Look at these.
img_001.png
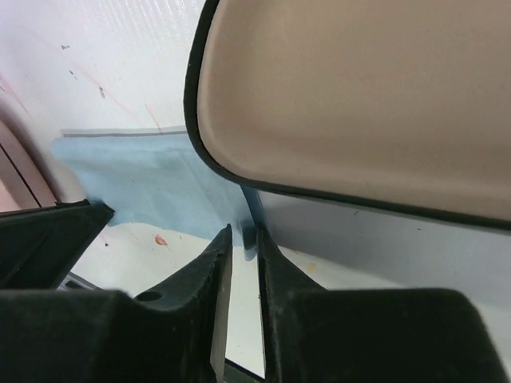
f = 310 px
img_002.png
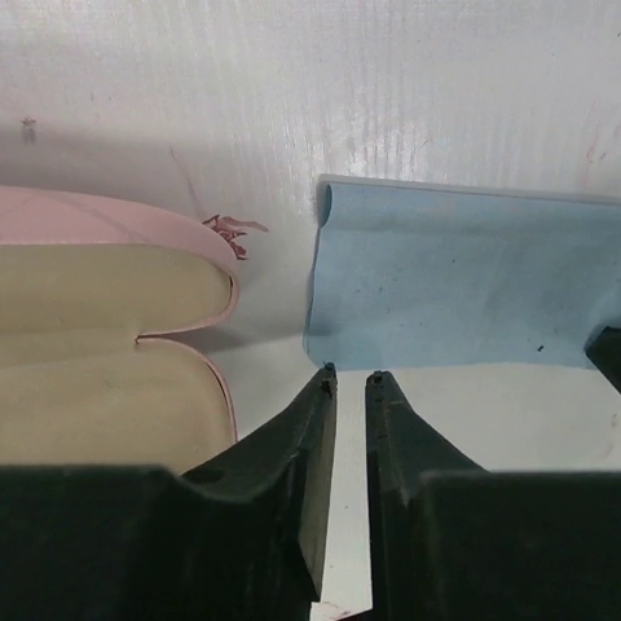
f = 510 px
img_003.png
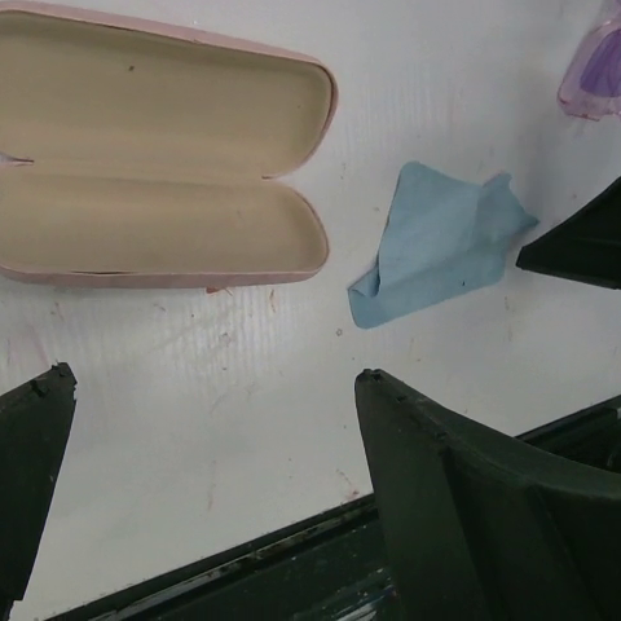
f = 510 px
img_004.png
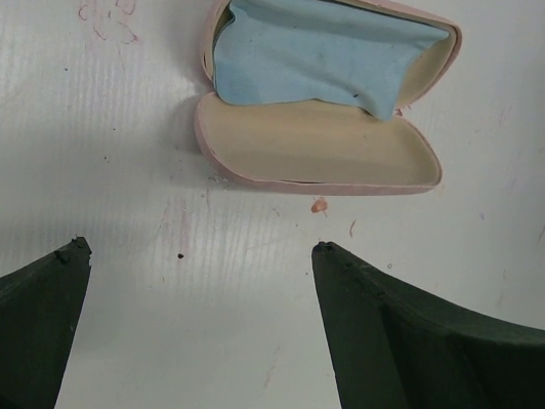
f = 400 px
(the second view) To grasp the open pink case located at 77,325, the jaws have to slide left.
